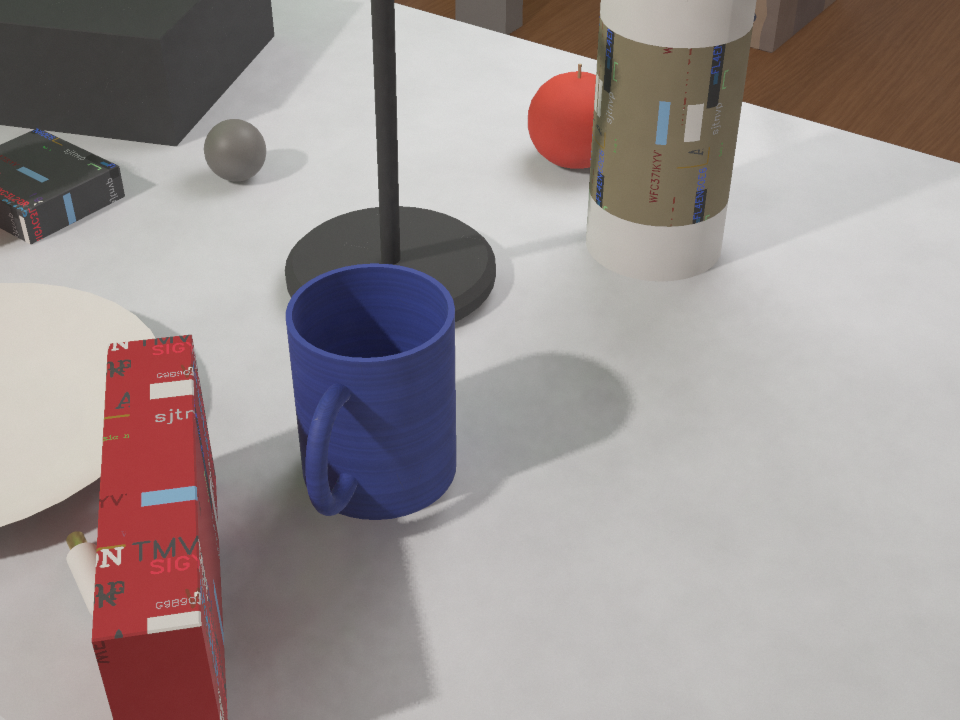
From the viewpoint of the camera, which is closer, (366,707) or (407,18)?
(366,707)

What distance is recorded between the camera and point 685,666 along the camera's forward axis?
562 mm

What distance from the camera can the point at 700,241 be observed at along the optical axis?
78.9 centimetres

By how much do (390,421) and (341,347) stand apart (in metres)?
0.076

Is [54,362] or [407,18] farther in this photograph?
[407,18]

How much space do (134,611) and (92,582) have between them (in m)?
0.124

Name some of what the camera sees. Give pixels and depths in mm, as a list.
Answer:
- mug [375, 396]: 585 mm

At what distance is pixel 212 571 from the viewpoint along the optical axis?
551 mm

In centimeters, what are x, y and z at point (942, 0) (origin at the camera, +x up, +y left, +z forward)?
(94.0, -121.0, 334.5)

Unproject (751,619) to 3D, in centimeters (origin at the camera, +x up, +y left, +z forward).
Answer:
(-11.8, -12.4, 58.3)

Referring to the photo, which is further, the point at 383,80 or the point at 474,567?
the point at 383,80

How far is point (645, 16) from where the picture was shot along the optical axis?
0.700 m

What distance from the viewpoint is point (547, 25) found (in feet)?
10.531

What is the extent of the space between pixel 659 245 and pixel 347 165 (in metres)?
0.253

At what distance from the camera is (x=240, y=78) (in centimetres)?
102.6

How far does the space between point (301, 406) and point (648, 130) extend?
0.271 metres

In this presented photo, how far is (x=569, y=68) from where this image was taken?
1042 millimetres

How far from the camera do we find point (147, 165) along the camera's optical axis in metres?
0.913
